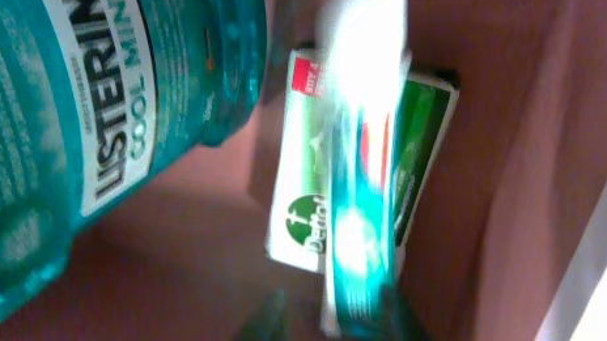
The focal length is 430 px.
1. Checking: how far is point [166, 140] from my camera right now?
a: 11.3 cm
b: 7.2 cm
a: 11.3 cm
2. Checking: how far is point [557, 21] from my camera right now?
a: 20.6 cm
b: 13.1 cm
b: 13.1 cm
3. Checking: how far is point [8, 22] from my camera right now?
a: 2.7 cm
b: 6.5 cm
c: 1.7 cm
d: 4.2 cm
b: 6.5 cm
